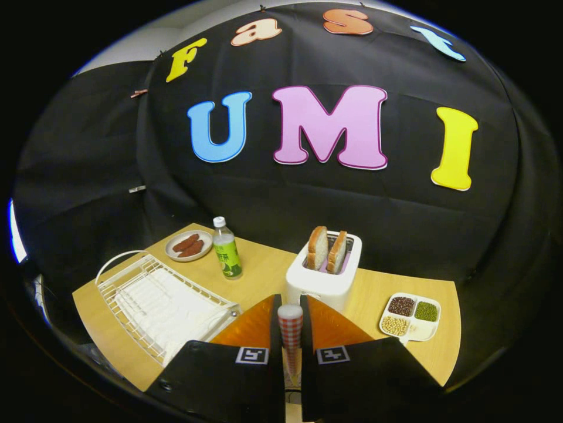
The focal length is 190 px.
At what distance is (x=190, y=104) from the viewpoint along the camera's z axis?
2.125 ft

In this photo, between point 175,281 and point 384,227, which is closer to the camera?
point 175,281

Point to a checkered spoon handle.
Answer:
(290, 335)

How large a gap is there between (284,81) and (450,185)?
0.64 metres

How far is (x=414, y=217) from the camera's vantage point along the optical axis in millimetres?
499

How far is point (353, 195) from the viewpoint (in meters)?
0.56

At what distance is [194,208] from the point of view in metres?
0.94

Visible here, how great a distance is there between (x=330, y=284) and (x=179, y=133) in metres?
0.92

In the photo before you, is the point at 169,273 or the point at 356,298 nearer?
the point at 356,298

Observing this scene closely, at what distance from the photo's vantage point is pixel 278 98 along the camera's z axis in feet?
1.66

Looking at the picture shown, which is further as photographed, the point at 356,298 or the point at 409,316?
the point at 356,298

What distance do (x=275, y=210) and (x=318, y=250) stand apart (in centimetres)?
34.8

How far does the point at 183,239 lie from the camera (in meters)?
0.73

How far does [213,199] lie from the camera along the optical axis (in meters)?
0.80

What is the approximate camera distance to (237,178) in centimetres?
70.4

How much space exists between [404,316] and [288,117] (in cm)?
69.4

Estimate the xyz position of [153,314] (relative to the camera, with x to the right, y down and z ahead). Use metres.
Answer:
(-0.343, 0.301, 0.346)

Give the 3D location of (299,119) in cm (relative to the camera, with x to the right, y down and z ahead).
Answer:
(4.9, -31.7, 51.5)
